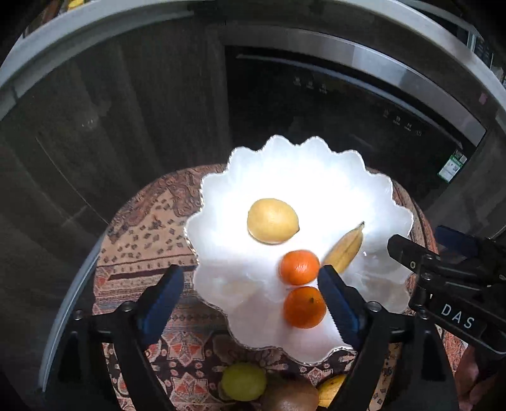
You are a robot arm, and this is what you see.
If depth keying removed only the more distant of the green fruit at (243, 381) and the slightly blurred banana, would the slightly blurred banana disappear from the picture?
A: no
B: yes
B
In pixel coordinates, is x of the slightly blurred banana minus x of the green fruit at (243, 381) negative or positive?
A: negative
B: positive
B
To set a cup down as far from the slightly blurred banana as possible, which side of the image should it go on, left or right?
A: right
B: left
B
If the lemon were put where the green fruit at (243, 381) is and the green fruit at (243, 381) where the lemon is, would the green fruit at (243, 381) be moving away from the camera?
A: yes
B: no
A
